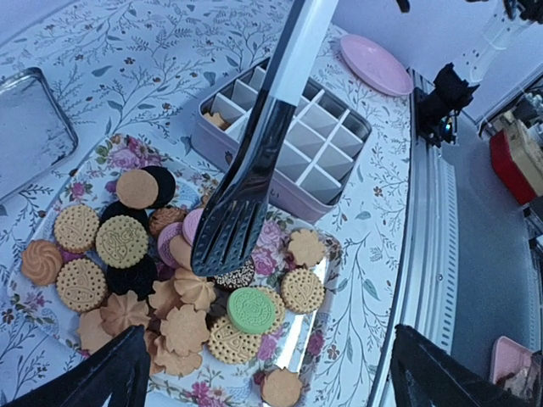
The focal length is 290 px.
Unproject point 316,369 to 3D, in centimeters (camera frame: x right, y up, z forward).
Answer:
(4.5, -16.2, 24.2)

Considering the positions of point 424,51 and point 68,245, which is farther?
point 424,51

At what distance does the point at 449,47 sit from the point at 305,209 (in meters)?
0.718

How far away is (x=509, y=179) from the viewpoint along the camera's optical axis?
618 mm

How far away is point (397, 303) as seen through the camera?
12.98 inches

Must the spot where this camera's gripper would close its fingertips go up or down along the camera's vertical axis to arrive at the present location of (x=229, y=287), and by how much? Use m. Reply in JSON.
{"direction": "down", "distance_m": 0.027}

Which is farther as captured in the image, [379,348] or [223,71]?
[223,71]

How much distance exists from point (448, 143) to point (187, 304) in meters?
0.635

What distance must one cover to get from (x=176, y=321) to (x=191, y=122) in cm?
23.6

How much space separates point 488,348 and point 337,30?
2.512 feet

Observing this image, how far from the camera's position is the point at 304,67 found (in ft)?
0.422

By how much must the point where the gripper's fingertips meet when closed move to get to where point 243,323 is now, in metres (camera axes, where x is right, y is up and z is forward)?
(-0.022, -0.051, 0.130)

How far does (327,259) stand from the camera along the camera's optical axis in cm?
32.0

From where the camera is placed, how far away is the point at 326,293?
29.3 centimetres

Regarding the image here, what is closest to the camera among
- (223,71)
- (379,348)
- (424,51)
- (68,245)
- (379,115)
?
(68,245)

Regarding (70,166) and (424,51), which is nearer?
(70,166)

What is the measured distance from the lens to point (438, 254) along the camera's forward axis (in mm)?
393

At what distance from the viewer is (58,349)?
0.182 metres

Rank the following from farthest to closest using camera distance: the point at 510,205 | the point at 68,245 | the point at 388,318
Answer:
the point at 510,205
the point at 388,318
the point at 68,245

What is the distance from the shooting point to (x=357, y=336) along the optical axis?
0.954 feet

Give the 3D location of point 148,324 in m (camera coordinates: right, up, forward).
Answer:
(-0.102, -0.106, 0.216)

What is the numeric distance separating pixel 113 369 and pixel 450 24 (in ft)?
2.948

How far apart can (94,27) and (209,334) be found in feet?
1.600

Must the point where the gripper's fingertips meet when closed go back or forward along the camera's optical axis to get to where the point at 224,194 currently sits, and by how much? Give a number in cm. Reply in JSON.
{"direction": "forward", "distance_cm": 5.2}

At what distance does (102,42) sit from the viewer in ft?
1.158

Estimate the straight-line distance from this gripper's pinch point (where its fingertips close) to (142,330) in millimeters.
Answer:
46

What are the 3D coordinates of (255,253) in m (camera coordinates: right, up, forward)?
(-0.014, -0.055, 0.292)
